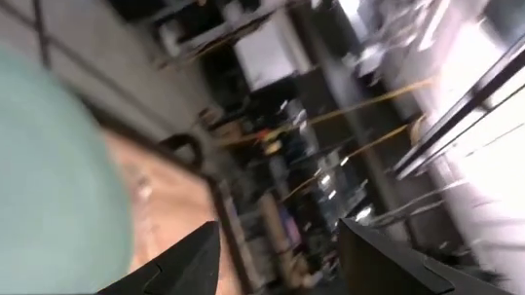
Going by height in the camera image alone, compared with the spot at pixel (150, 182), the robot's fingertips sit lower.
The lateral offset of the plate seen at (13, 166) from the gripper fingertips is 21.7 centimeters to the left.
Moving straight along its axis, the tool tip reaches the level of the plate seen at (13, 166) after 16.3 centimeters.
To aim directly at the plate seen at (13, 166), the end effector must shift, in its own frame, down.
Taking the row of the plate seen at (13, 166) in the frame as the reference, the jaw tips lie below it.
